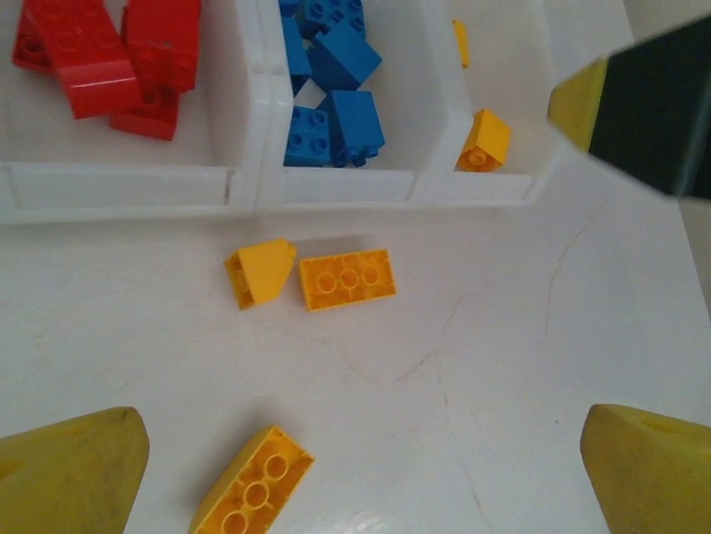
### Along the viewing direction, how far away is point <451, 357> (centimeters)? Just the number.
32.9

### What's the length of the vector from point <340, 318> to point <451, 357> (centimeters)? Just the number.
9.7

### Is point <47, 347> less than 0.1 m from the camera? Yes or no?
No

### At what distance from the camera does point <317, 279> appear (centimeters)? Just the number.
26.4

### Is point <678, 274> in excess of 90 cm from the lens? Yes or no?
No

